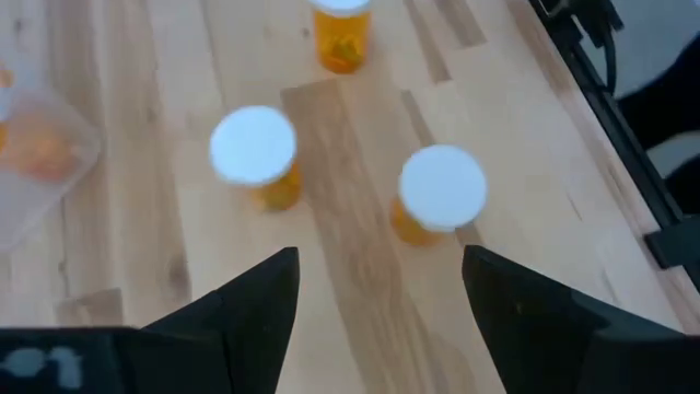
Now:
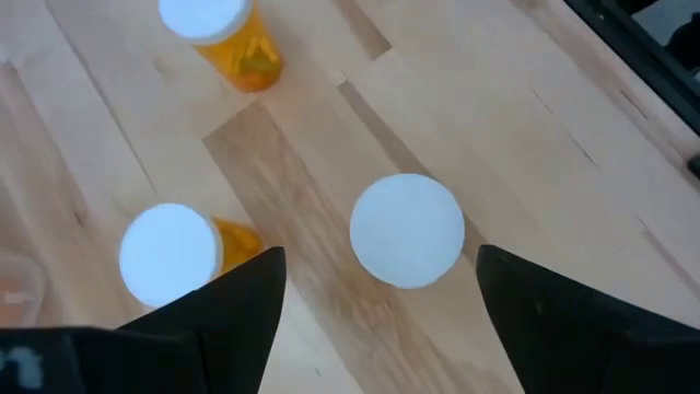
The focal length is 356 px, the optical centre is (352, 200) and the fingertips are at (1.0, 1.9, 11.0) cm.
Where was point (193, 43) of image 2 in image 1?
[316, 7]
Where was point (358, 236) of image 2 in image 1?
[406, 182]
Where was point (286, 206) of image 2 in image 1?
[331, 165]
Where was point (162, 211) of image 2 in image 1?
[254, 113]
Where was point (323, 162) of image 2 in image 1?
[372, 143]
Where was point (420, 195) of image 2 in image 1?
[459, 166]
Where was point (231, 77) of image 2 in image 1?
[322, 53]
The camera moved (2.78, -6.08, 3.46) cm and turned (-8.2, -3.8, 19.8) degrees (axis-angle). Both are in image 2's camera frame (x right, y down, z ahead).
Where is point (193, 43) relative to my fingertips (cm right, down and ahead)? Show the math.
Same point in image 1: (316, 7)
Lens distortion: small
With the camera's turn undone = (316, 7) rotated by (8.2, 3.8, -19.8) degrees = (260, -39)
Disparity in y = -39 − 43 = -82 px
Pixels from centre = -39 − 200 = -239 px
Depth = (focal length × move down − pixels from centre × move ahead) / disparity = (356 × (-6.08) − (-239) × 3.46) / (-82) = (-2164.48 − (-826.94)) / (-82) = -1337.54 / (-82) = 16.3 cm
Right of the camera ≈ -7.4 cm
Down from the camera ≈ -7.2 cm
From the fingertips = (right, down, depth) − fingertips = (-7.4, -7.2, 16.3) − (1.0, 1.9, 11.0) = (-8.4, -9.1, 5.3) cm
If I closed now, would that point be between the fingertips? no
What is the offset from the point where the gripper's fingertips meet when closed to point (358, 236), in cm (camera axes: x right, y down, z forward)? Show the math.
Same point in image 1: (406, 182)
Lens distortion: small
With the camera's turn undone = (406, 182) rotated by (8.2, 3.8, -19.8) degrees = (413, 109)
Disparity in y = 109 − 236 = -127 px
Pixels from centre = 109 − 200 = -91 px
Depth = (focal length × move down − pixels from centre × move ahead) / disparity = (356 × (-6.08) − (-91) × 3.46) / (-127) = (-2164.48 − (-314.86)) / (-127) = -1849.62 / (-127) = 14.6 cm
Right of the camera = (x − centre x) × depth / focal length = (358 − 352) × 14.6 / 356 = 0.2 cm
Down from the camera = (y − centre y) × depth / focal length = (236 − 200) × 14.6 / 356 = 1.5 cm
From the fingertips = (right, down, depth) − fingertips = (0.2, 1.5, 14.6) − (1.0, 1.9, 11.0) = (-0.8, -0.4, 3.6) cm
If I closed now, would that point be between the fingertips? no
